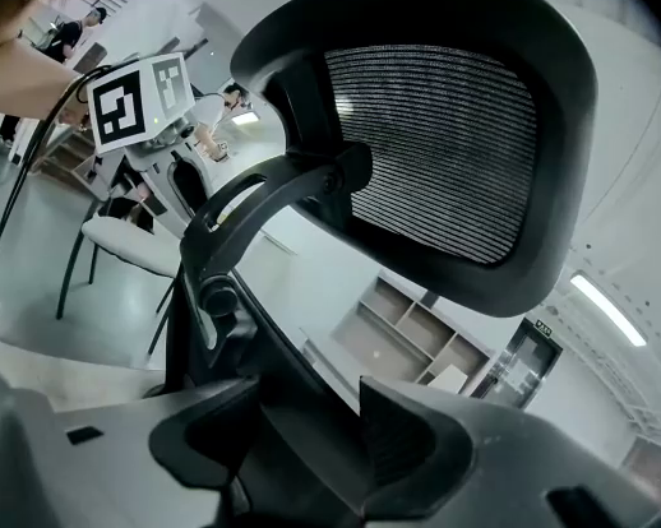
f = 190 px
Q: Can you tell how far the spot at (370, 357) is from the camera? Tell me briefly.
A: The estimated depth of the spot at (370, 357) from the camera is 1.24 m.
Q: So how far is the spot at (128, 255) from the spot at (172, 184)? Tell me briefly.
A: Straight-line distance, the spot at (128, 255) to the spot at (172, 184): 0.61 m.
Q: The spot at (282, 228) to the spot at (470, 351), how far? Tell me briefly.
A: The real-world distance between the spot at (282, 228) and the spot at (470, 351) is approximately 2.02 m.
Q: I want to know how far the spot at (243, 268) is from the camera. Tell me briefly.
A: The camera sees the spot at (243, 268) at a depth of 1.49 m.
